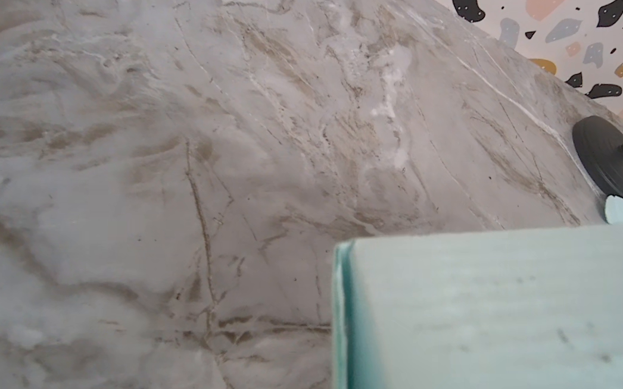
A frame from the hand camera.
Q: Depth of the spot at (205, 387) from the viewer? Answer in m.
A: 0.177 m
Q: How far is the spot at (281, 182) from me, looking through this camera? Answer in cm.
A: 25.2 cm
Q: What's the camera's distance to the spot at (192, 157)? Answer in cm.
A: 23.6 cm
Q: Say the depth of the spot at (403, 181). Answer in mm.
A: 299 mm
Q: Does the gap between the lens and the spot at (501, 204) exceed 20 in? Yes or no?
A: no
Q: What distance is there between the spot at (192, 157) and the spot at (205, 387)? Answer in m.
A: 0.117 m
